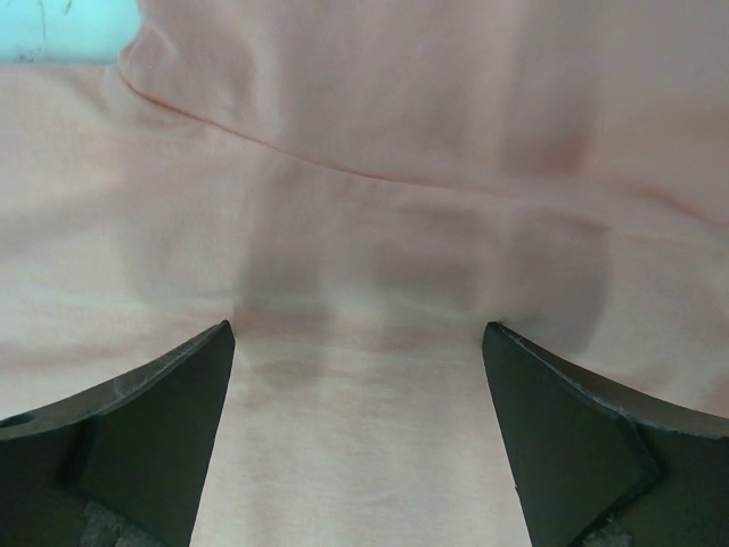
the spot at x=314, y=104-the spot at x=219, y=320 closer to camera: The spot at x=314, y=104.
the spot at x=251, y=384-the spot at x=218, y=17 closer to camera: The spot at x=218, y=17.
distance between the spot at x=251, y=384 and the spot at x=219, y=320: 2.7 centimeters.
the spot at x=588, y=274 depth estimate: 14.6 centimeters.
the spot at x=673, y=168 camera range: 13.5 centimeters.
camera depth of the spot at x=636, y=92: 13.0 centimeters.
